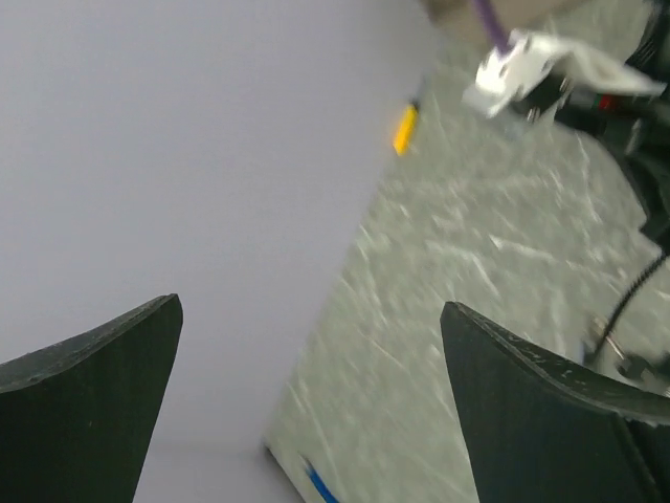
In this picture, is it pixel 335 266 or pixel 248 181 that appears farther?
pixel 335 266

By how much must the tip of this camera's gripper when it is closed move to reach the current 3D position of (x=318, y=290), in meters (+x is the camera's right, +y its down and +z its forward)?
(-0.023, 0.056, 0.709)

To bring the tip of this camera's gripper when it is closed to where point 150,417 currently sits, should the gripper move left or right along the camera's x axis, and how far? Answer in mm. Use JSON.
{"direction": "left", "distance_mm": 44}

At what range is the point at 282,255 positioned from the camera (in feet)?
2.602

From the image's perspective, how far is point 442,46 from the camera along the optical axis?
33.22 inches

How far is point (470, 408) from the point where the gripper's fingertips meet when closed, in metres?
0.058

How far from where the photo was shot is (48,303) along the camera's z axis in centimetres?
61.3

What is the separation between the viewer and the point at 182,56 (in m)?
0.614

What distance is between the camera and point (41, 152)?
55.8cm

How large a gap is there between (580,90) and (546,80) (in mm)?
40

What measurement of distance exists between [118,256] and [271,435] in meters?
0.451

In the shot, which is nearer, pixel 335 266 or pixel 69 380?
pixel 69 380

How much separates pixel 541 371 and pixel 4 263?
67.2 centimetres

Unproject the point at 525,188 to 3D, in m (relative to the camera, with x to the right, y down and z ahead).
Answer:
(0.263, -0.088, 0.628)

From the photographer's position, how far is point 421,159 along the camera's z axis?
0.794 metres

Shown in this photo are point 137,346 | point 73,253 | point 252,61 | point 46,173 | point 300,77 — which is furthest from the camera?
point 300,77

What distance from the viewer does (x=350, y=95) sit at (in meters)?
0.774

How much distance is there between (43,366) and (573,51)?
23.1 cm

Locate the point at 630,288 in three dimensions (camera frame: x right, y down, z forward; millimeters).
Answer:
(319, 40, 487)

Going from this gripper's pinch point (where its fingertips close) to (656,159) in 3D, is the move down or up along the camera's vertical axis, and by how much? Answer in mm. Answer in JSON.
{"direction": "up", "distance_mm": 64}

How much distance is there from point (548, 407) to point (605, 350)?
0.495m

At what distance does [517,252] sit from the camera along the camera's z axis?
0.607 m

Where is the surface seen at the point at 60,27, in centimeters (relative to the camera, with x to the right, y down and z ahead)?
(-32.7, -26.6, 53.0)

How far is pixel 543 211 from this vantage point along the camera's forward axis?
1.963 feet

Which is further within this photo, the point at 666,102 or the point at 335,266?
the point at 335,266

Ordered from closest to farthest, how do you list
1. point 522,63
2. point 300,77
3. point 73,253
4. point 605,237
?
point 522,63 → point 605,237 → point 73,253 → point 300,77

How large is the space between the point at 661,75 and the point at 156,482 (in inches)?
30.14
